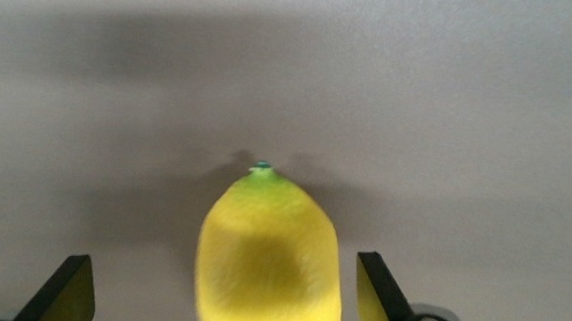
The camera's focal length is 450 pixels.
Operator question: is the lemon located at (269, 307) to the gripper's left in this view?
No
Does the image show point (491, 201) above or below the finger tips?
Above
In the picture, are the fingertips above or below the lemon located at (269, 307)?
Above
